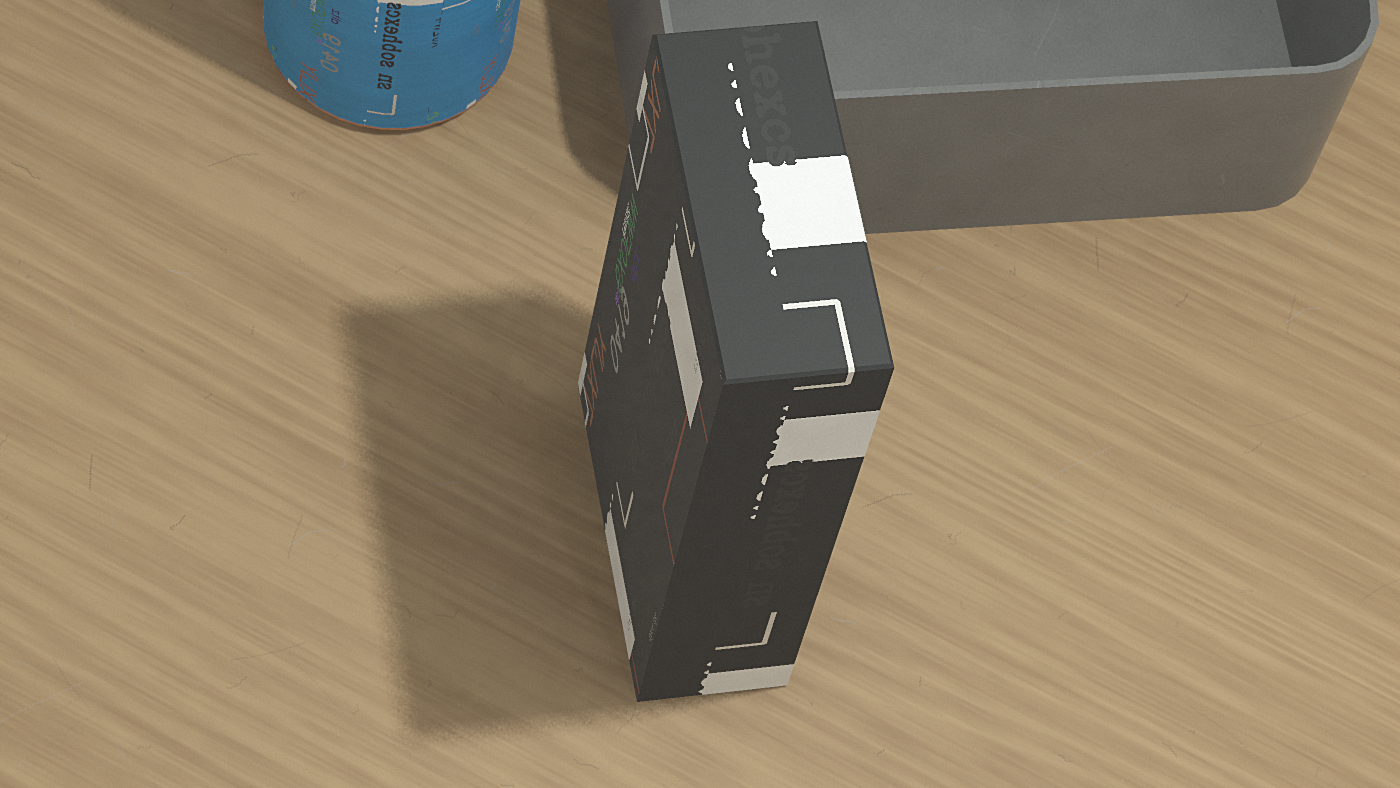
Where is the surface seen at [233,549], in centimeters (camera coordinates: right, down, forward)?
(-11.5, 3.8, 112.9)

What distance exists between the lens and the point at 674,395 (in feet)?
3.396

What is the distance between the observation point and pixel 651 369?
106.0 cm

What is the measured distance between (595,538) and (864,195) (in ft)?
0.379

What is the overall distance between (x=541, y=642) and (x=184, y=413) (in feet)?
0.353

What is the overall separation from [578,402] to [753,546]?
0.392ft

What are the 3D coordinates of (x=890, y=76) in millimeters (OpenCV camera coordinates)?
(51, -84, 1216)

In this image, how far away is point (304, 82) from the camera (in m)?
1.182

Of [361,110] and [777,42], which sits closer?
[777,42]

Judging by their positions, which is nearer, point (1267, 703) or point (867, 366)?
point (867, 366)

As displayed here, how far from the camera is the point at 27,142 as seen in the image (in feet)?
3.861

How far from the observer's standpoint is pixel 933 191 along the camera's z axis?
3.872ft

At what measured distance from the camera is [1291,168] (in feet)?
3.929

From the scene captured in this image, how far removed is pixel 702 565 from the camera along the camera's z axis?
1.059 meters

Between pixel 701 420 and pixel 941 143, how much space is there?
17.8 cm

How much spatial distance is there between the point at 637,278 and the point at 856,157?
0.112 metres

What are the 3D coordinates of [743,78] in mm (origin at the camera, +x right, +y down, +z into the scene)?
(10, -70, 1016)

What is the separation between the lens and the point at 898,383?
1175 mm

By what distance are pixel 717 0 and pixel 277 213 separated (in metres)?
0.135

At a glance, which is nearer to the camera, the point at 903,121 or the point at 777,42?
the point at 777,42

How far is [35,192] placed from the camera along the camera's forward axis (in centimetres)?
117.0
